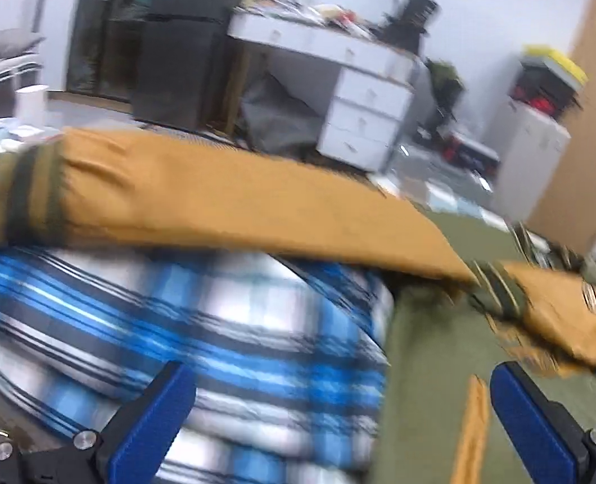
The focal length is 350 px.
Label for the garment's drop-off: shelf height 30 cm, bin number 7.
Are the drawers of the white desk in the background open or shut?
They are shut.

what is distance of point [422, 104] to the camera
(in m)
1.74m

So how far away from us is point [557, 59] in this picture, in m?
1.16m

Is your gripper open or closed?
The gripper is open.

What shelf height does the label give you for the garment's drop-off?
30 cm

Estimate how far from the lens point [397, 14] is. (in m)
1.36m

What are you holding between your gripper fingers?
Nothing.

Give me the range from the camera to the olive jacket at [432, 474]. (in m)
0.14m

